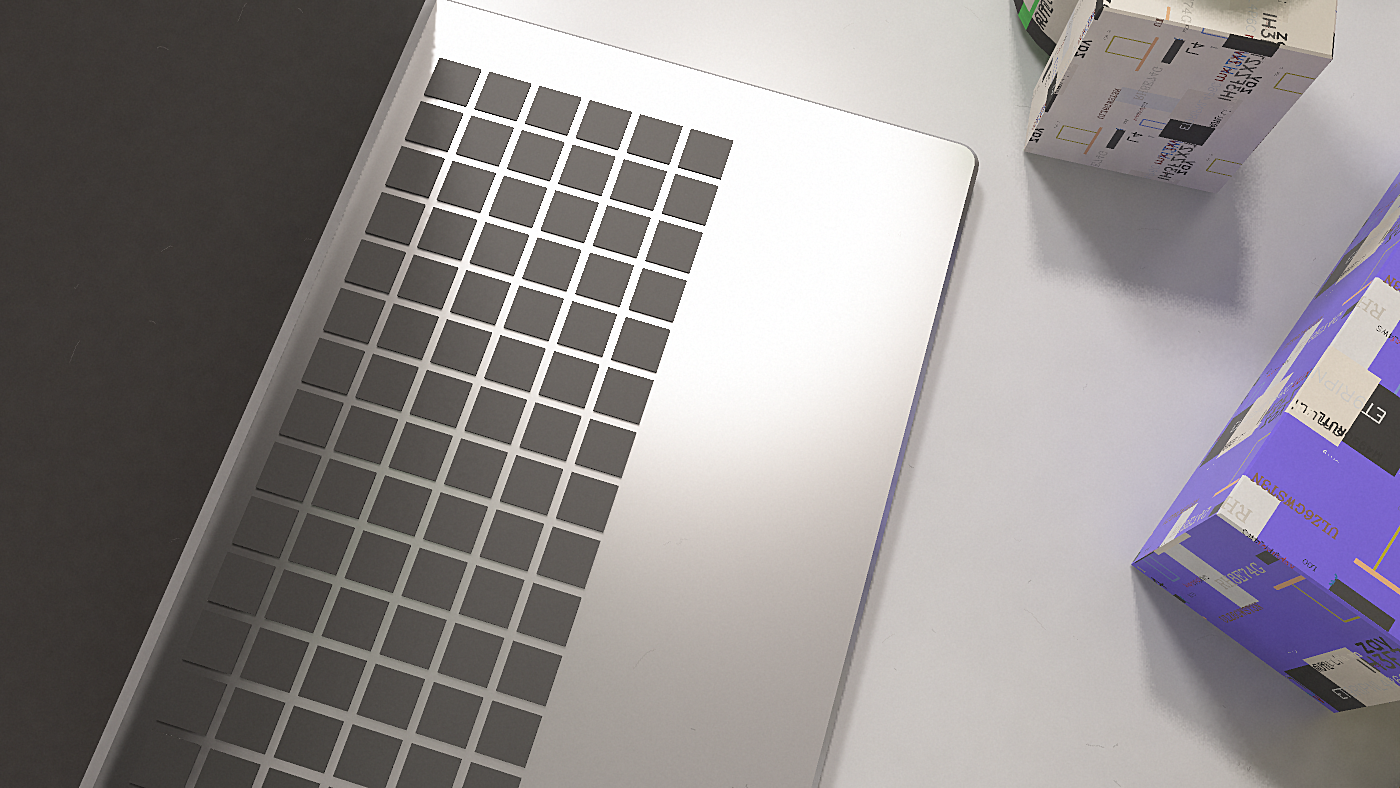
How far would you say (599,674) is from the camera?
0.408m

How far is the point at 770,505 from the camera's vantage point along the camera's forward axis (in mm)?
427

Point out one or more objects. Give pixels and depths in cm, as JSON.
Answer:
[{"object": "laptop", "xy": [439, 399], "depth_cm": 43.4}]

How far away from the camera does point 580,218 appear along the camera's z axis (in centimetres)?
45.7

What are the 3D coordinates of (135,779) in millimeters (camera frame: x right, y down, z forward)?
(-168, 115, 393)

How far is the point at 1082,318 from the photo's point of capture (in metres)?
0.465

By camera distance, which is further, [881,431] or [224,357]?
[881,431]

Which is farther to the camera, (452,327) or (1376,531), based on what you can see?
(452,327)

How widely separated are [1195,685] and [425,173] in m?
0.310

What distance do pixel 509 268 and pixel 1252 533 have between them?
0.814ft

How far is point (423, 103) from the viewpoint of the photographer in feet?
1.542

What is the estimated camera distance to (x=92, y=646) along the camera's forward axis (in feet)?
1.223

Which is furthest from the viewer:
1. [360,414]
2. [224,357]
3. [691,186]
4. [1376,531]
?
[691,186]

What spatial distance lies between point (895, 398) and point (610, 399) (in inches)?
3.75

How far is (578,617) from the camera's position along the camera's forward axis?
0.413m

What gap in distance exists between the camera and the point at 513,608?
413 millimetres

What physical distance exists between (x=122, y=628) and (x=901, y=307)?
0.872ft

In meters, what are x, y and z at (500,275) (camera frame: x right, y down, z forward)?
(-0.068, -0.041, 0.450)
